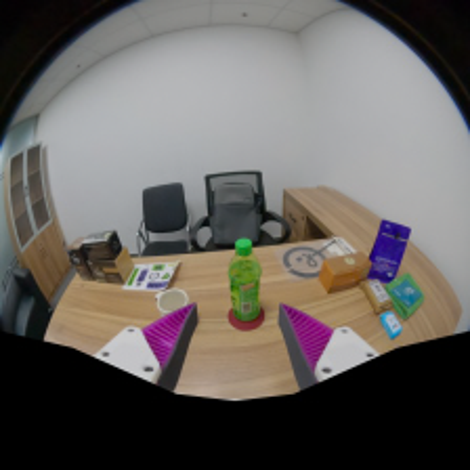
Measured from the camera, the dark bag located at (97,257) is 455 millimeters away.
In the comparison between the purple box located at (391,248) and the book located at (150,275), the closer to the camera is the purple box.
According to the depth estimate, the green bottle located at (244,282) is 319 millimeters from the camera.
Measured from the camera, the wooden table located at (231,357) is 310 millimeters away.
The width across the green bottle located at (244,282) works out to 53 millimeters.
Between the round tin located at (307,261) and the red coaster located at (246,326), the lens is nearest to the red coaster.
